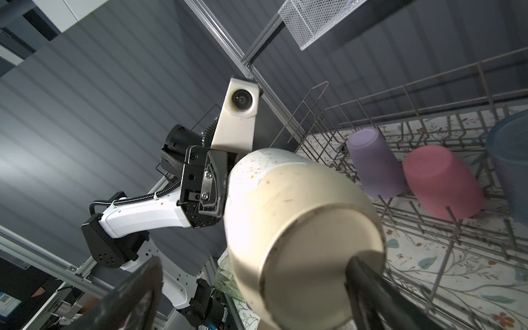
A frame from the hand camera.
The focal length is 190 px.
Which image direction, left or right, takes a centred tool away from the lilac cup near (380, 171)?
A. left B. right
A
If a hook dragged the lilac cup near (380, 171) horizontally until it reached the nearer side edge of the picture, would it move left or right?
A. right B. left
A
